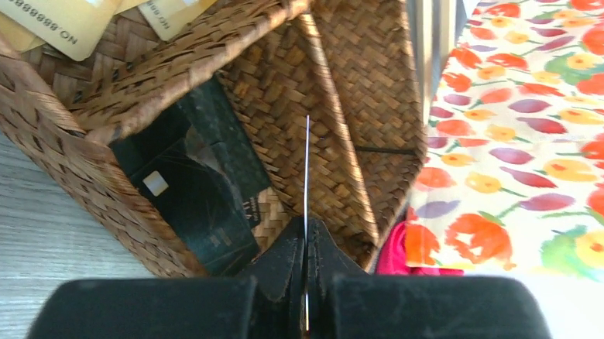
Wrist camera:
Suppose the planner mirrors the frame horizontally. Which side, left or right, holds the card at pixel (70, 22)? right
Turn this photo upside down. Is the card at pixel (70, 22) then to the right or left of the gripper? right
